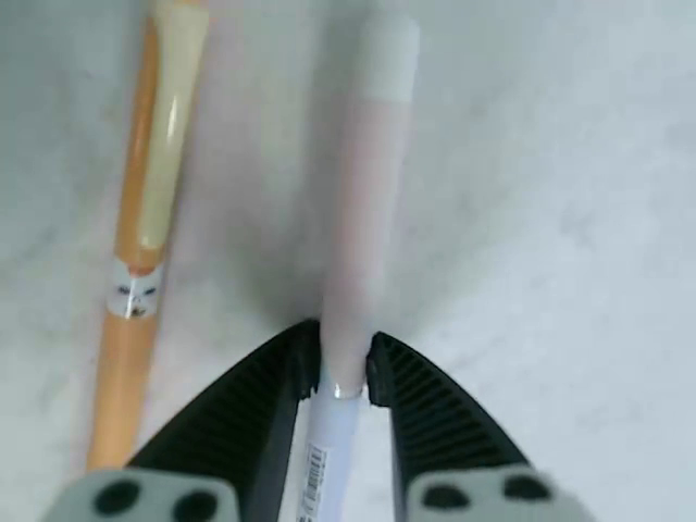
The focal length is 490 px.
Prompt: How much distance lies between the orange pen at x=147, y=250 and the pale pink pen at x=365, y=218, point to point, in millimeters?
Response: 54 mm.

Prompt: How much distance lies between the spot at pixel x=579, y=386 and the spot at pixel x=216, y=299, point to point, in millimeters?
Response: 115 mm.

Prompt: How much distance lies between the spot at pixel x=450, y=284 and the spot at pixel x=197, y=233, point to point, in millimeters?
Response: 70 mm.

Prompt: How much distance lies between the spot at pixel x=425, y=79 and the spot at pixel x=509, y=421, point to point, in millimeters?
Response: 109 mm.

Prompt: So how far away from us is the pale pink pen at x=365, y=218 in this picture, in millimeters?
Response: 114 mm.

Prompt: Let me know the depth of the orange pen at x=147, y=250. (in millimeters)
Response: 120 mm.

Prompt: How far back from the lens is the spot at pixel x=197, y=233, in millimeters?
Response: 126 mm.

